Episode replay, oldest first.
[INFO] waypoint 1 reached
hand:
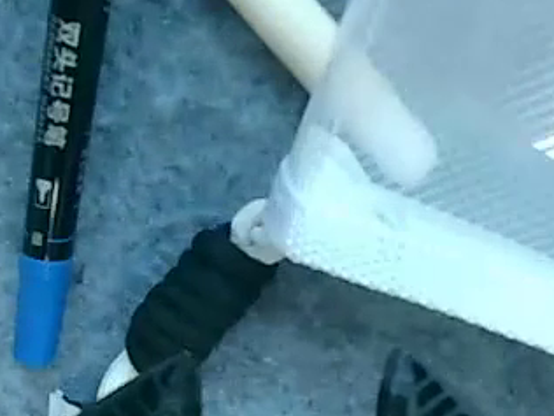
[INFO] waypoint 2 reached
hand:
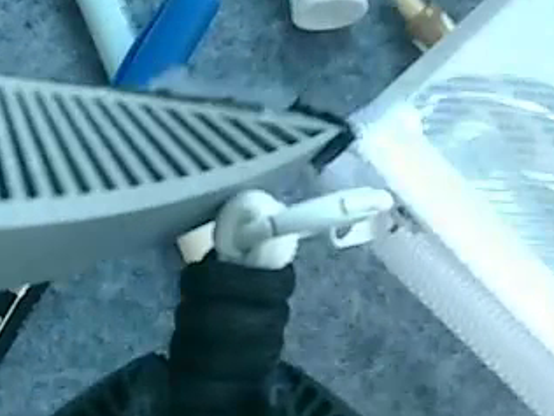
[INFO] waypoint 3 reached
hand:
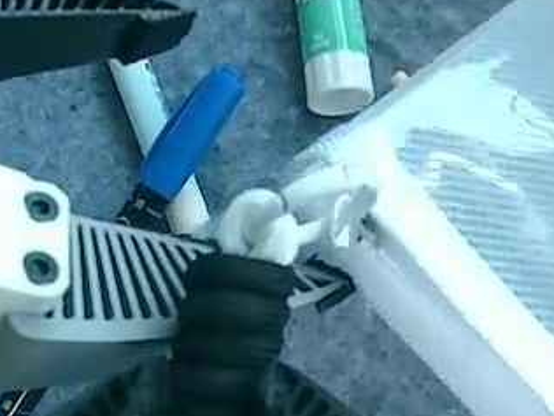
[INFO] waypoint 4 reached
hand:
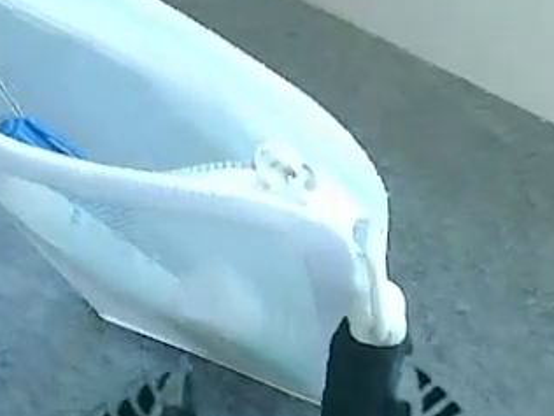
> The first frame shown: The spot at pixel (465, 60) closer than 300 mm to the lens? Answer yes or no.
Yes.
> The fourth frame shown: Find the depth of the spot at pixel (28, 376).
323 mm.
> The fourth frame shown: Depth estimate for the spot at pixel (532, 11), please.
487 mm.
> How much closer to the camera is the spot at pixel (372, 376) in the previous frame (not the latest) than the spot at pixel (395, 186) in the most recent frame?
224 mm.
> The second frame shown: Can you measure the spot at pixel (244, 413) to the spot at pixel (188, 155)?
41 mm.
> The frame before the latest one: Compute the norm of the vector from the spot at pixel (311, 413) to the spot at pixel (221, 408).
14 mm.
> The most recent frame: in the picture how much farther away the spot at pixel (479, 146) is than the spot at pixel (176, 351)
144 mm.
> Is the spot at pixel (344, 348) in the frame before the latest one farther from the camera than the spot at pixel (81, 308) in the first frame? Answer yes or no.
Yes.
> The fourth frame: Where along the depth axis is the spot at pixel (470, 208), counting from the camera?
436 mm.
